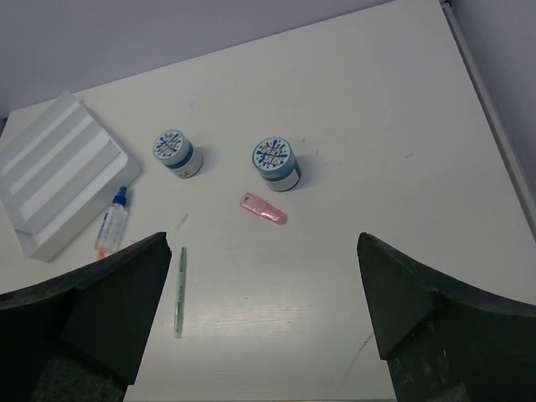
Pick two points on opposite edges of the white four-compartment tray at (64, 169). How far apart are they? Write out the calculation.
Real span ≈ 26.9 cm
Edges: (9, 219), (104, 130)
Apparent span = √((104 - 9)² + (219 - 130)²) = 130 px
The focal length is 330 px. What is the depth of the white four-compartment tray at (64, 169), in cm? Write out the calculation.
Depth = focal length × real span / apparent span = 330 × 26.9 / 130 = 68.3 cm
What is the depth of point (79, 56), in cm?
75.1
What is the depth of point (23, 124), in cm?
85.3
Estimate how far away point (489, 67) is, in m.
0.542
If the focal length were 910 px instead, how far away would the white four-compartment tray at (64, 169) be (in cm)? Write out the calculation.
Depth = focal length × real span / apparent span = 910 × 26.9 / 130 = 188.3 cm
